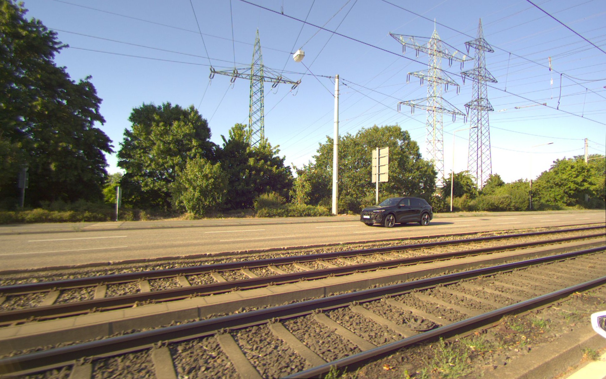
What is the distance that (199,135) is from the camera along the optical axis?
24.9 m

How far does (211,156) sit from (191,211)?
944cm

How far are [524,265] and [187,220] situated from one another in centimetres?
1596

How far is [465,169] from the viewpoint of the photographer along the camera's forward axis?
5139 centimetres

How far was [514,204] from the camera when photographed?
4027 centimetres

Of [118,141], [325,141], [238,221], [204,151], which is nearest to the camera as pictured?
[238,221]

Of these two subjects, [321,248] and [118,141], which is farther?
[118,141]

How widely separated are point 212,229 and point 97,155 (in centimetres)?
1504

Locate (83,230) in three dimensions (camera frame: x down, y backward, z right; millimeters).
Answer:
(1694, -14330, -10209)

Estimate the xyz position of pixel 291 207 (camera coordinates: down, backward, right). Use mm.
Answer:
(1169, -23547, -1039)

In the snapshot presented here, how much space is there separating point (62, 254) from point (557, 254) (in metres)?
13.1

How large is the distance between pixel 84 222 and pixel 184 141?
28.5ft

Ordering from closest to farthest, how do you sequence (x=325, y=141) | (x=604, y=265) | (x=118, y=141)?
(x=604, y=265) → (x=118, y=141) → (x=325, y=141)

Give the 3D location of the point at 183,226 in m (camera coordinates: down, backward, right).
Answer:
(1.73, -16.01, -6.30)

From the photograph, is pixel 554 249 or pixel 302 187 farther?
pixel 302 187

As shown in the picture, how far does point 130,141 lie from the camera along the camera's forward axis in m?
24.4

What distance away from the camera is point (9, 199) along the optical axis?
1945cm

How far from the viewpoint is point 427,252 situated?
889 centimetres

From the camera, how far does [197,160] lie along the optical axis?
66.5 feet

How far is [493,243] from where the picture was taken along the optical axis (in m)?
9.54

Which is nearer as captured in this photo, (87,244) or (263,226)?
(87,244)

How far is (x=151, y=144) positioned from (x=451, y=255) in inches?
832

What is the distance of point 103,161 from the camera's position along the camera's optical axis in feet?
79.2
